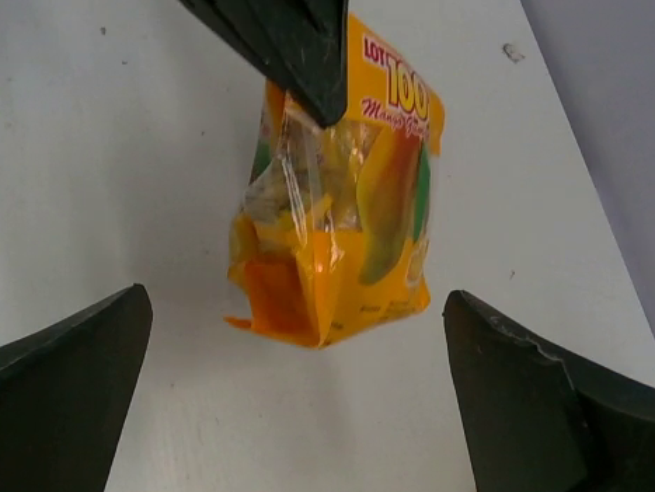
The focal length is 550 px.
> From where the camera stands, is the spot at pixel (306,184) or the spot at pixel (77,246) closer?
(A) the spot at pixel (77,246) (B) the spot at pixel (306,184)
B
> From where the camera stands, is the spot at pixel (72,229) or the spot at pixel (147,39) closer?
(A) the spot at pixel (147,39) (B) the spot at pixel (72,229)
B
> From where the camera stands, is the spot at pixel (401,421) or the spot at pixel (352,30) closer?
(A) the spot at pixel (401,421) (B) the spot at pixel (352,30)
B
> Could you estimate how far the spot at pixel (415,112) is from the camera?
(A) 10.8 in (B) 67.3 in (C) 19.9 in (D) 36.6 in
A
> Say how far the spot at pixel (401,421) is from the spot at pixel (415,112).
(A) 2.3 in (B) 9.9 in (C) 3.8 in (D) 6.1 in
B
